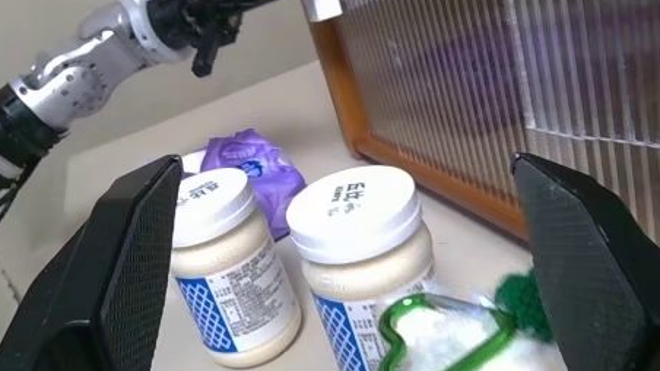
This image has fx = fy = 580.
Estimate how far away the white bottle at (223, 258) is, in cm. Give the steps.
Physical size ≈ 10.3 cm
Edges: (192, 178), (264, 363)
Apparent size = √((264 − 192)² + (363 − 178)²) = 199 px
Depth = focal length × physical size ÷ apparent size = 580 × 10.3 ÷ 199 = 30.0 cm
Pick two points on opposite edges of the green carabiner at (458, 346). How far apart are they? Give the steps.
Physical size ≈ 3.1 cm
Edges: (390, 346), (504, 346)
Apparent size = 504 − 390 = 114 px
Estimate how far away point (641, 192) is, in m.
0.22
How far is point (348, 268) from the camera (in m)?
0.23
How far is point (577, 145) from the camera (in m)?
0.24
